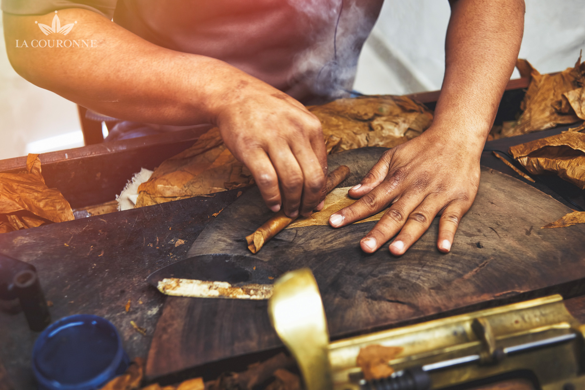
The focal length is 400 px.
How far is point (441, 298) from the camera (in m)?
0.371
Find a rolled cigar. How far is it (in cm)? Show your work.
Pixel: (285, 220)
Edge pixels: (248, 247), (348, 168)
Apparent size = √((348 − 248)² + (247 − 168)²) = 127 px
Actual size ≈ 14.0 cm
Distance = focal length × actual size / apparent size = 400 × 14.0 / 127 = 44.1 cm
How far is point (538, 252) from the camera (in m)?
0.414
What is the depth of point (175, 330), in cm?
35.3
